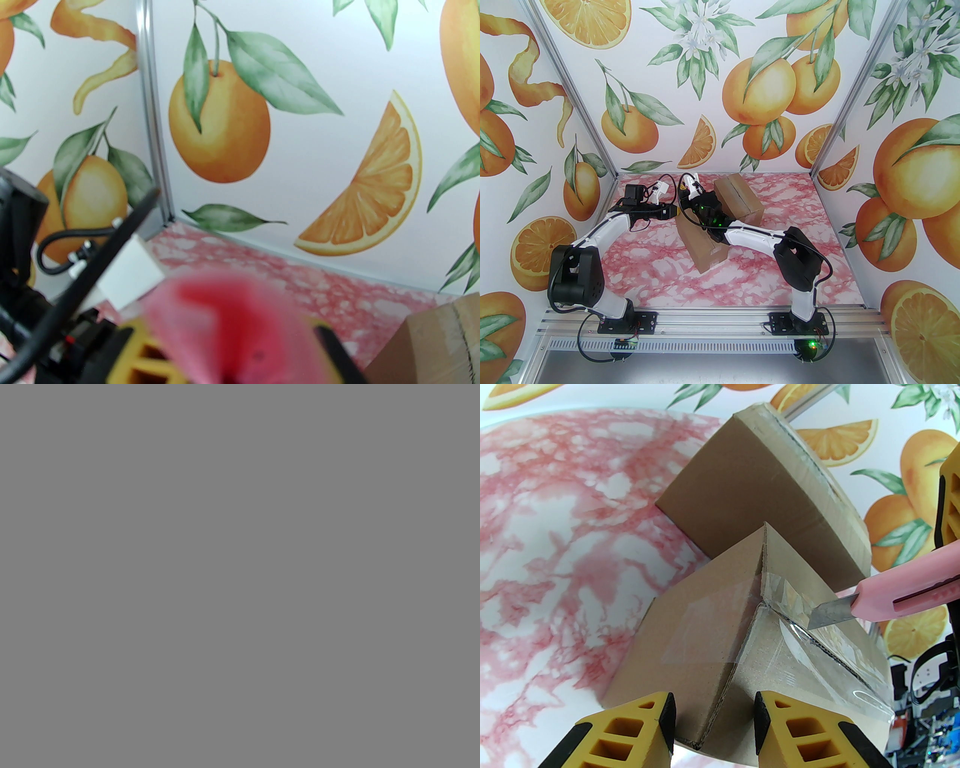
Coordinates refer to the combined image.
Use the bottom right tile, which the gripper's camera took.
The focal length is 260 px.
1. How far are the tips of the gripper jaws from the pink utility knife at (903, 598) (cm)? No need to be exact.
8
